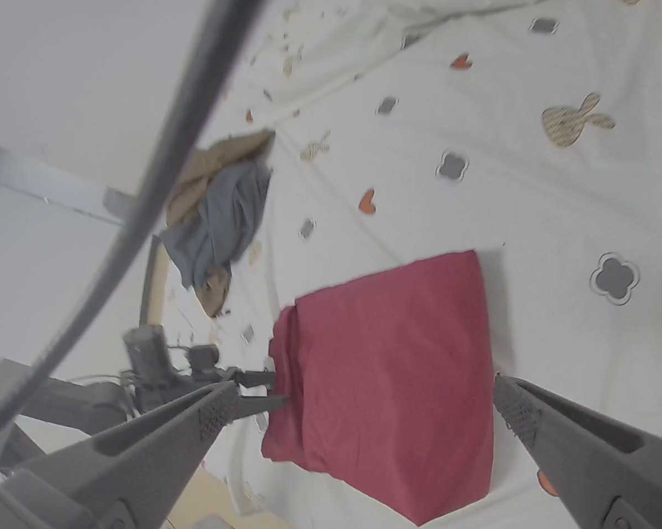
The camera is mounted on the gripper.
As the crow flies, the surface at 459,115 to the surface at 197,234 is 23.2 in.
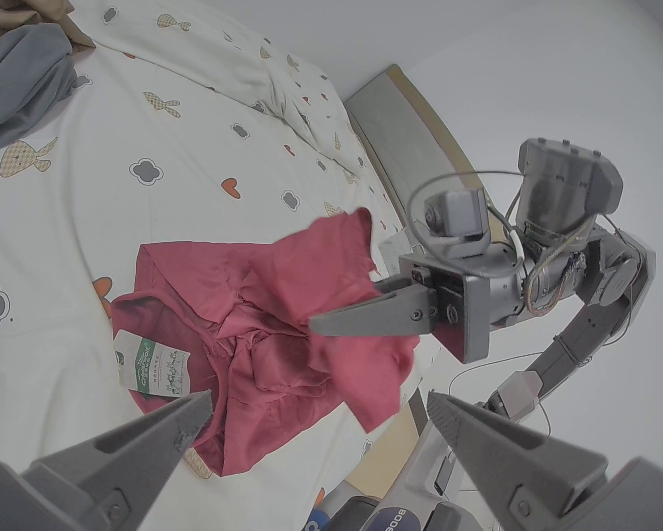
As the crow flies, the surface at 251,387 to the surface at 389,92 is 57.7 in.
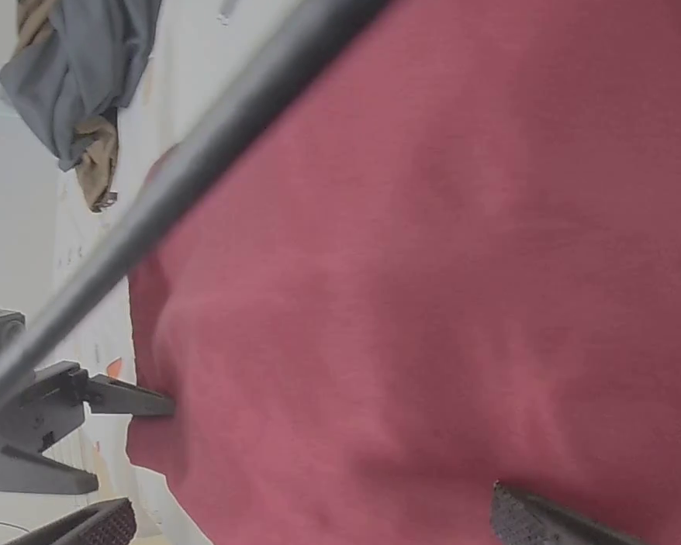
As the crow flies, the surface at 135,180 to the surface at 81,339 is 14.8 in.
